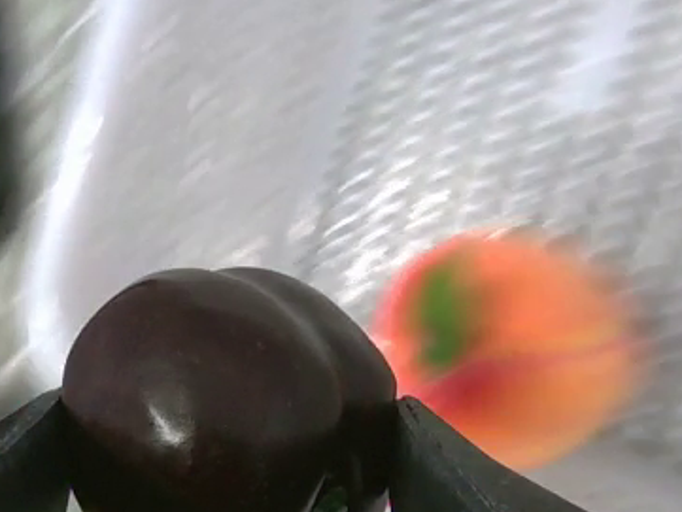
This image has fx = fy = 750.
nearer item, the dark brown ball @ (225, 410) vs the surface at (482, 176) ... dark brown ball @ (225, 410)
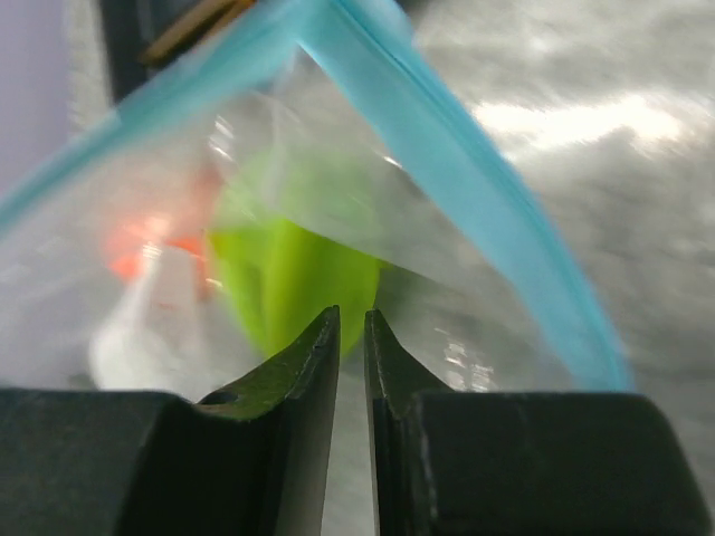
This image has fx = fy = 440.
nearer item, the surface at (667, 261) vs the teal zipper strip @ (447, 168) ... surface at (667, 261)
